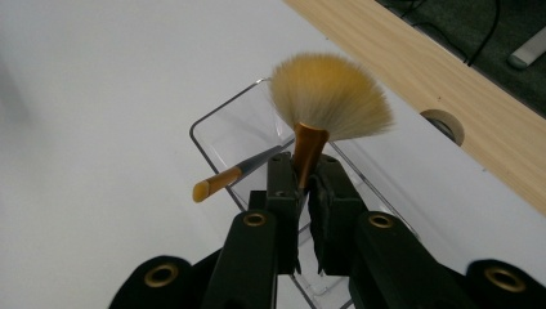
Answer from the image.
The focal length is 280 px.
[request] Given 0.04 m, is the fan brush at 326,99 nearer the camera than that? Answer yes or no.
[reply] no
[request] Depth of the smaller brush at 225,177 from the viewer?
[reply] ~0.141 m
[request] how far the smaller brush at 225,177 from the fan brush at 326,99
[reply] ~0.077 m
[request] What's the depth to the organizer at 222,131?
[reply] ~0.176 m
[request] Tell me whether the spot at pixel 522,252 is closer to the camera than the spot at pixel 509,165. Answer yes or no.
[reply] yes
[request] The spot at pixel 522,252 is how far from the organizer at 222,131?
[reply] ~0.243 m
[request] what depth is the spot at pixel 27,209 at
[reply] ~0.271 m
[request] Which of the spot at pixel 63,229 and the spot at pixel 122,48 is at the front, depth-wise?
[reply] the spot at pixel 63,229
